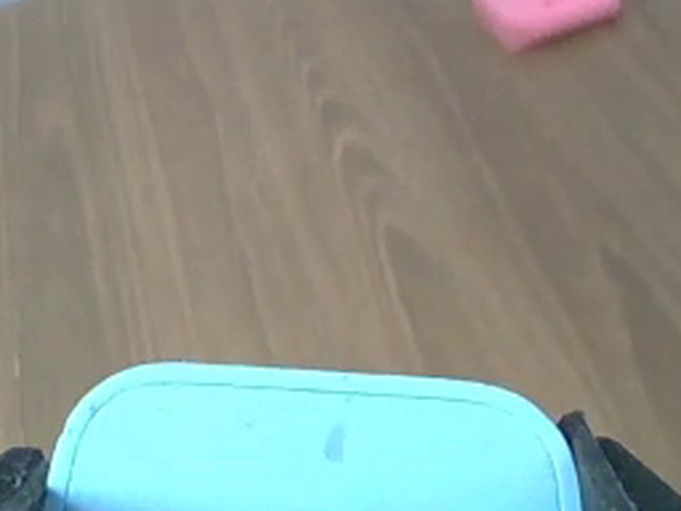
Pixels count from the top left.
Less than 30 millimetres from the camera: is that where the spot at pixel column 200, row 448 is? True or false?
false
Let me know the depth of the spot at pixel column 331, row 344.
approximately 413 millimetres
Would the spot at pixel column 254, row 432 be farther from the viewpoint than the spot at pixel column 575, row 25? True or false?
false
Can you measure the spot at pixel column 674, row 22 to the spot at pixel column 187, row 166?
approximately 248 millimetres
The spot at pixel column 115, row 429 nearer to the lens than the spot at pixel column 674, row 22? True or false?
true
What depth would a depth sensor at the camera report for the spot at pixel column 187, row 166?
approximately 498 millimetres
